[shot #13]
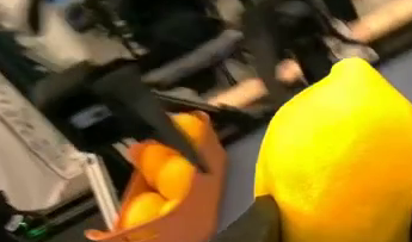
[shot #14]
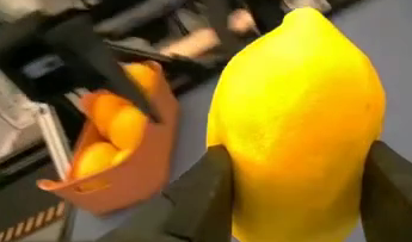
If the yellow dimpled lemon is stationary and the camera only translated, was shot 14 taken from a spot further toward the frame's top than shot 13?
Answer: no
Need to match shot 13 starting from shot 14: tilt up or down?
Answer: up
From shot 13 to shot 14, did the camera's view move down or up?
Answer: down
